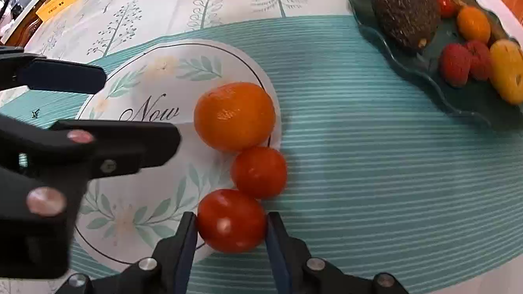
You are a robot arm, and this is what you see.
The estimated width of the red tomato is 1 inch.
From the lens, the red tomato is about 5 inches away.
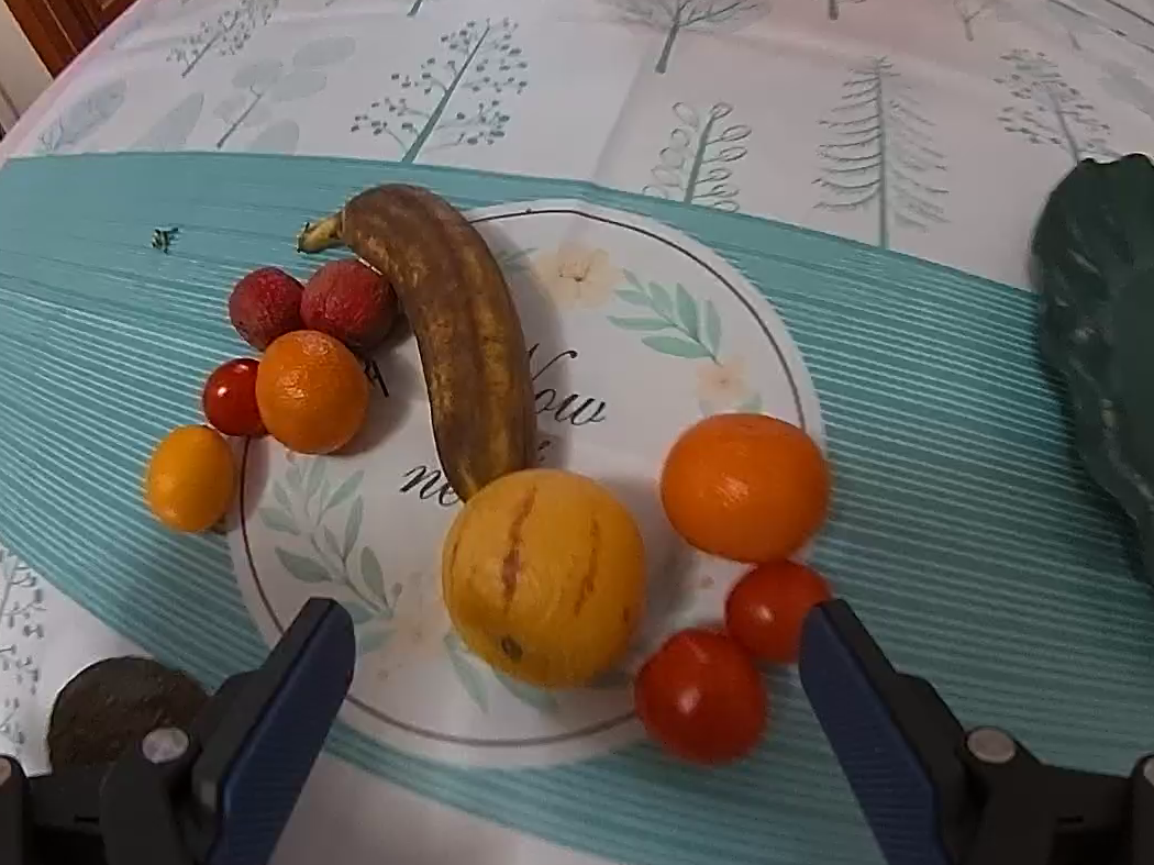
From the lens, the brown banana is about 8 inches away.
